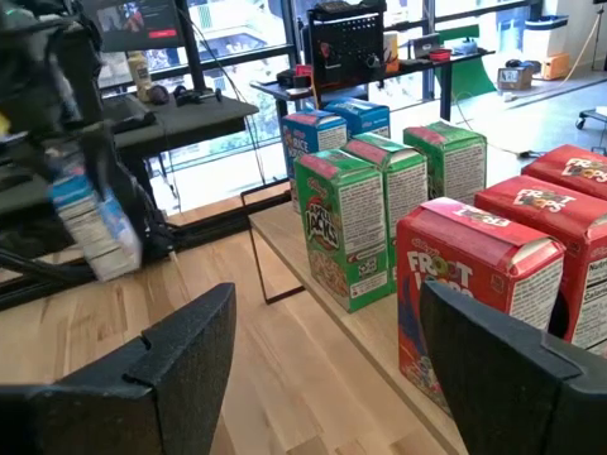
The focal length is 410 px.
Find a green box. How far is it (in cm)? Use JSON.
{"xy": [340, 191], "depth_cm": 30.0}
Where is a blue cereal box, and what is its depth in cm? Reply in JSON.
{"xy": [315, 130], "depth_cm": 43.2}
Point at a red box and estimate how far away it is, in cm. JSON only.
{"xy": [579, 169], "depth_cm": 24.4}
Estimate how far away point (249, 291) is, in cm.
64.8
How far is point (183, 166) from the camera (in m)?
3.66
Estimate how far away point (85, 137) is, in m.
0.45
